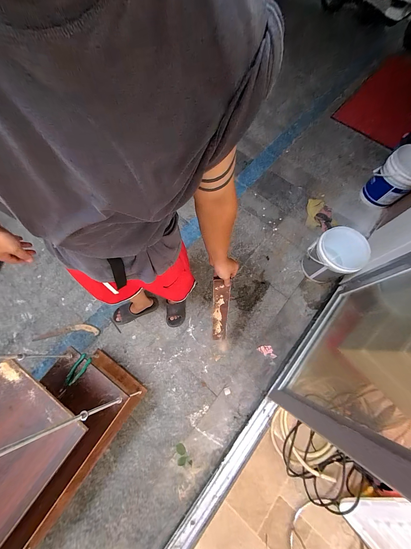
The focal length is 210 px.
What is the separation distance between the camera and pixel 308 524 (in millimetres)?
1007

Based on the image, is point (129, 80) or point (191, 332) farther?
point (191, 332)

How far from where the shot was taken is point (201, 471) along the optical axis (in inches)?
44.53

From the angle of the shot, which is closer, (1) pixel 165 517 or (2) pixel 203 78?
(2) pixel 203 78

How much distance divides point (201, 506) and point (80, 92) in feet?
5.249

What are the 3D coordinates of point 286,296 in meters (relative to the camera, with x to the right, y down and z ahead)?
(0.586, 0.161, 1.513)

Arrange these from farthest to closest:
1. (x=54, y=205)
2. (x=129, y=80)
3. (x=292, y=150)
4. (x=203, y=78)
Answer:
(x=292, y=150) > (x=54, y=205) > (x=203, y=78) > (x=129, y=80)

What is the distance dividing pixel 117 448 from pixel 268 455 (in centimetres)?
82.0

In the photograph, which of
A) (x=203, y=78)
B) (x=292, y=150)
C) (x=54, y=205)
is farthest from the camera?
(x=292, y=150)

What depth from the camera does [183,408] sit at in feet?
4.077

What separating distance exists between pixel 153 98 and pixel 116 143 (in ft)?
0.179

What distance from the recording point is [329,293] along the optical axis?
149.6cm

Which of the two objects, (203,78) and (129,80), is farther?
(203,78)

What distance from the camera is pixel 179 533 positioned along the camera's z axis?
1.022 meters

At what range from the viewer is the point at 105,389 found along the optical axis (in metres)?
0.943

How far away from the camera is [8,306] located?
1.415 meters

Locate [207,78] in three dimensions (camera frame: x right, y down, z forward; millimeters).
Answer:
(2, -188, 200)

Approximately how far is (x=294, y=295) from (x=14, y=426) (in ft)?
5.106

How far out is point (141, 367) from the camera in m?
1.301

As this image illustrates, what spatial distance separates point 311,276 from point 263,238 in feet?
1.490

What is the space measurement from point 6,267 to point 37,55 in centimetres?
193.6

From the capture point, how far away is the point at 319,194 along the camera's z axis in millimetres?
1865

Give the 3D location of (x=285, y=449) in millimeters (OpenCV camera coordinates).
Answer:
(422, 919, 1093)
